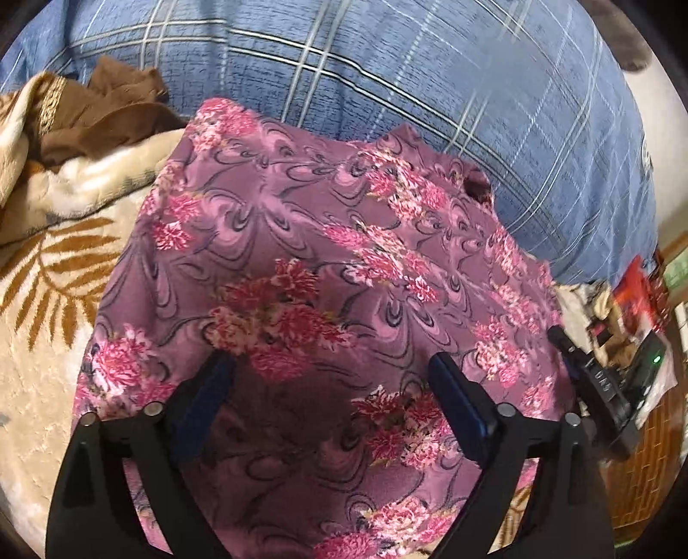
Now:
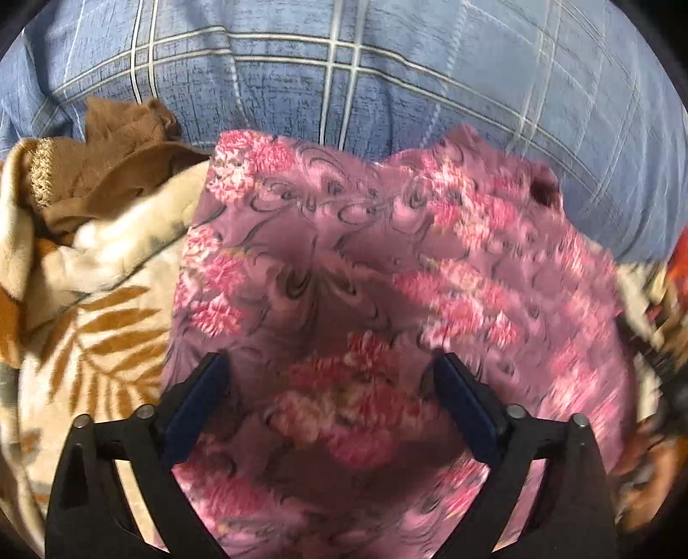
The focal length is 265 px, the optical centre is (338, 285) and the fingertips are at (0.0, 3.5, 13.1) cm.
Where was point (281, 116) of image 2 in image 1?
[252, 102]
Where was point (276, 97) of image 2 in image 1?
[252, 85]
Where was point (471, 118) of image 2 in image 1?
[411, 122]
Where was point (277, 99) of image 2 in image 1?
[253, 87]
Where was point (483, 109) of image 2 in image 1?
[422, 116]
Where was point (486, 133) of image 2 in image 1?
[424, 136]
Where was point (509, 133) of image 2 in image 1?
[445, 139]
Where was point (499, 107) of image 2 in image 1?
[437, 116]
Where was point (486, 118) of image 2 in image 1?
[424, 124]
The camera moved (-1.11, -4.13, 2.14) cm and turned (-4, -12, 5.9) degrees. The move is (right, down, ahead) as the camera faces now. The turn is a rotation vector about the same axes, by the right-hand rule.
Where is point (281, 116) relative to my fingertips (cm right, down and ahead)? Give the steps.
In image 1: (252, 102)
Lens distortion: too large to triangulate
Depth ≈ 14.7 cm
Right of the camera ≈ -3.8 cm
Down from the camera ≈ -11.2 cm
Offset = (right, down, depth) − fingertips = (-3.8, -11.2, 14.7) − (0.0, 3.5, 13.1) = (-3.8, -14.7, 1.6) cm
Would closing now pinch that exact spot? no
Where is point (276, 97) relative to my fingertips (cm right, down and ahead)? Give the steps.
In image 1: (252, 85)
Lens distortion: too large to triangulate
Depth ≈ 13.6 cm
Right of the camera ≈ -4.0 cm
Down from the camera ≈ -12.1 cm
Offset = (right, down, depth) − fingertips = (-4.0, -12.1, 13.6) − (0.0, 3.5, 13.1) = (-4.0, -15.6, 0.5) cm
Would closing now pinch that exact spot? no
